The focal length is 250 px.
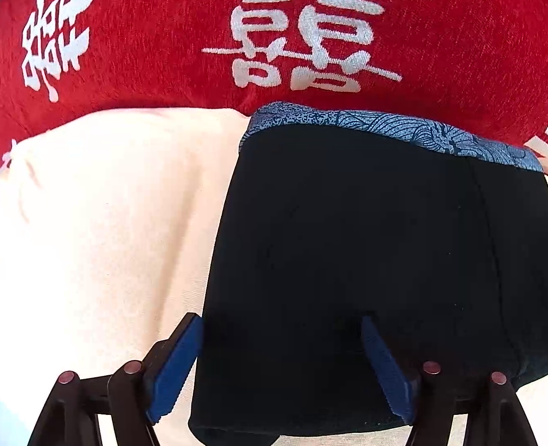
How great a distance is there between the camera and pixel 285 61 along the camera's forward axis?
0.662 ft

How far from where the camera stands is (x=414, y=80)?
17.7cm

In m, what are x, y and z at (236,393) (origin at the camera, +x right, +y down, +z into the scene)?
(-0.017, 0.073, 0.091)

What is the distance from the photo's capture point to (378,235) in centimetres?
12.8

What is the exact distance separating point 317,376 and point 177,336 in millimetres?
61

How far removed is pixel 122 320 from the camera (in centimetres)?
17.9

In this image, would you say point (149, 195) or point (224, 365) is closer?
point (224, 365)

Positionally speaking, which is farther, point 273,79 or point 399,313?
point 273,79

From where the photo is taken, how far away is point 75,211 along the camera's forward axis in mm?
220

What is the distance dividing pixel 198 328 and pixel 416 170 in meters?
0.16

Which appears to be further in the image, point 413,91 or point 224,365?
point 413,91

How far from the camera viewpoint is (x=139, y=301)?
0.19m

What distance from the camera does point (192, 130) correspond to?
0.845 ft

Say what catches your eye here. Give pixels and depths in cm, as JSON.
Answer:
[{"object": "cream cloth", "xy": [88, 223], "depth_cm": 21.4}, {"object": "blue-grey patterned waistband", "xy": [394, 126], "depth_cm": 15.6}, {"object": "red blanket", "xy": [149, 51], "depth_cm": 20.2}]

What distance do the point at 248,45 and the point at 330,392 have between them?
0.27 meters

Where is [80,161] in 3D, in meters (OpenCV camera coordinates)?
(-0.246, -0.086, 0.247)

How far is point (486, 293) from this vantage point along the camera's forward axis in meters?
0.11

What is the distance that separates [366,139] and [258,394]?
0.16 metres
